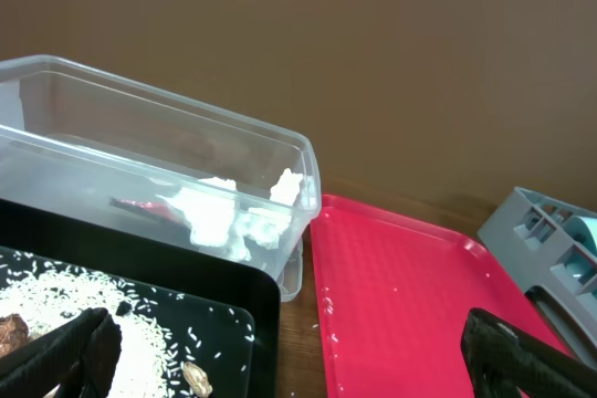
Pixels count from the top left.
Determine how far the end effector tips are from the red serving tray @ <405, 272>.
38.6 centimeters
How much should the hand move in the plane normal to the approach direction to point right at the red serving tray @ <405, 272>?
14.2 centimeters right; 20.7 centimeters down
